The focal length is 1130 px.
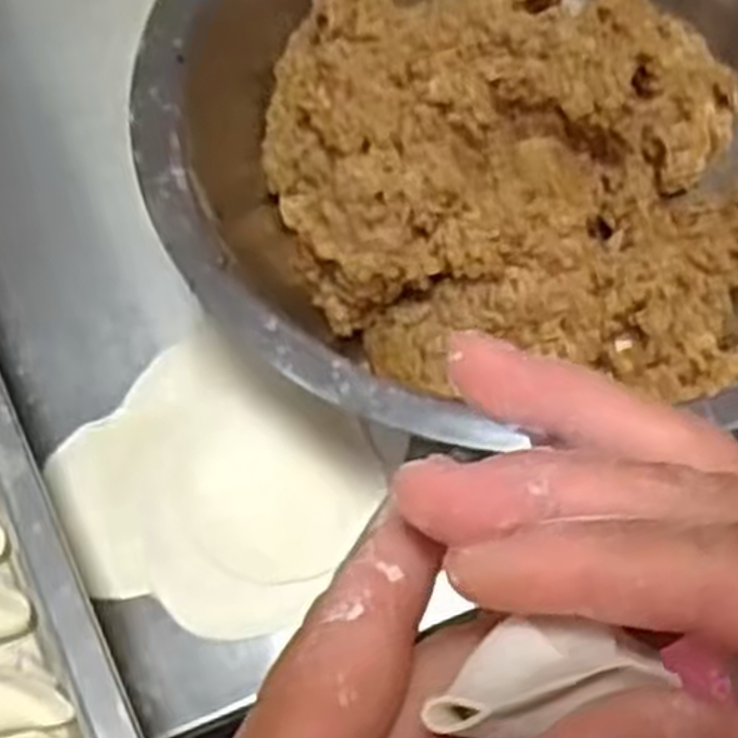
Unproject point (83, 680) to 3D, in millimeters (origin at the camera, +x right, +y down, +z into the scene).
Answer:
(-87, 96, 351)

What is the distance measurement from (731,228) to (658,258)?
4.8 cm

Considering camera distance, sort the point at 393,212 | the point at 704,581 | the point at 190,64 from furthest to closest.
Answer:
the point at 190,64 > the point at 393,212 > the point at 704,581

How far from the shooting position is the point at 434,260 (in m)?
0.383

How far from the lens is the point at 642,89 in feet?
1.529

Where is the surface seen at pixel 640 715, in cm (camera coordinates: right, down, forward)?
(4.3, 5.5, 17.0)

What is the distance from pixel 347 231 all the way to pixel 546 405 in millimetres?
202

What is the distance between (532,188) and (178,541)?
18.0 cm

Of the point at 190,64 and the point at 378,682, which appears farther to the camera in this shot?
the point at 190,64

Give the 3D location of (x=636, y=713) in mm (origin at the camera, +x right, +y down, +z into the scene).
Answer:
(42, 54, 170)

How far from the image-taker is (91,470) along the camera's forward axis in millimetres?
435

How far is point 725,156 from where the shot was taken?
0.479 m

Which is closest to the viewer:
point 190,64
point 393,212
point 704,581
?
point 704,581

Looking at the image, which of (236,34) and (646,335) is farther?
(236,34)

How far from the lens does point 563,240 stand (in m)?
0.378

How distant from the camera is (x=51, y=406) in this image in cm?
45.3

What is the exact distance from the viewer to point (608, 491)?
0.611 feet

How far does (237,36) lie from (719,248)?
20.3cm

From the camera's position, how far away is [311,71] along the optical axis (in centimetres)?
43.9

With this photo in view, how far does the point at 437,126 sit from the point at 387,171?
0.022m

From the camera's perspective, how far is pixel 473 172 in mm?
399

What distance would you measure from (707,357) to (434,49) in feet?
0.474
